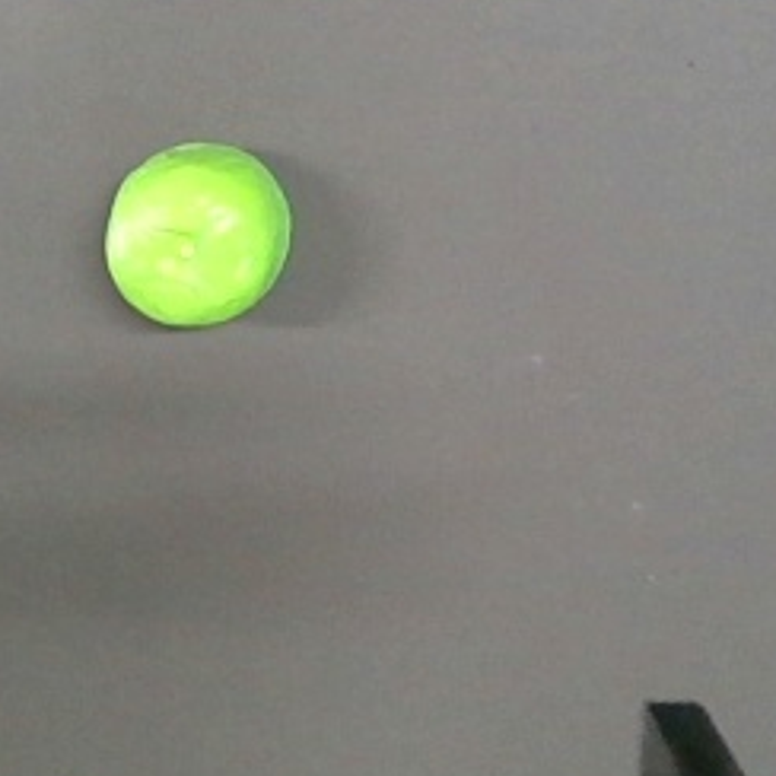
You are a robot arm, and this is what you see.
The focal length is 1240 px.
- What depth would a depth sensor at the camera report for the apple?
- 492 mm
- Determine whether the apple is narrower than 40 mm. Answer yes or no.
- no
